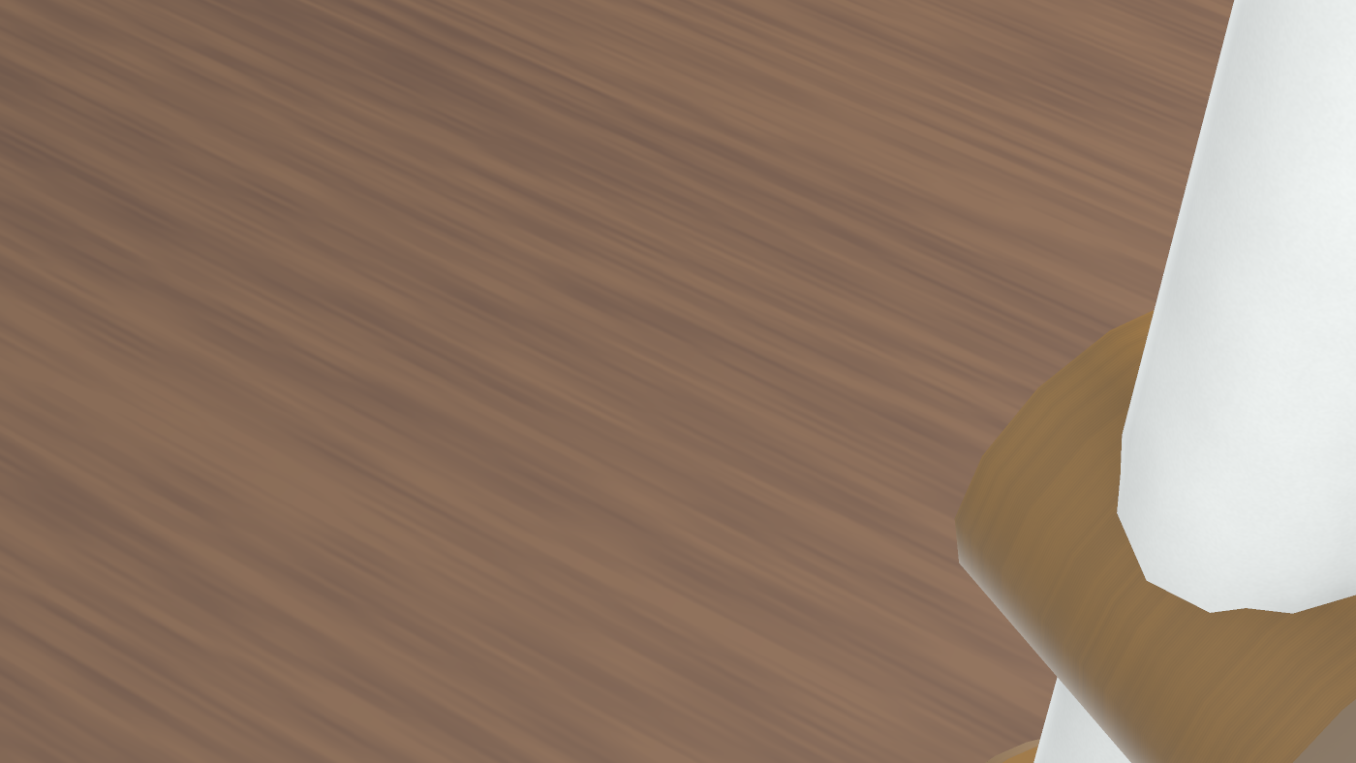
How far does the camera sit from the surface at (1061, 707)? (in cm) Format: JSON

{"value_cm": 46.8}

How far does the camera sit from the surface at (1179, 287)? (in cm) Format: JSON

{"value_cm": 37.2}

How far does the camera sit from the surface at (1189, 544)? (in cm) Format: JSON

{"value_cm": 39.7}

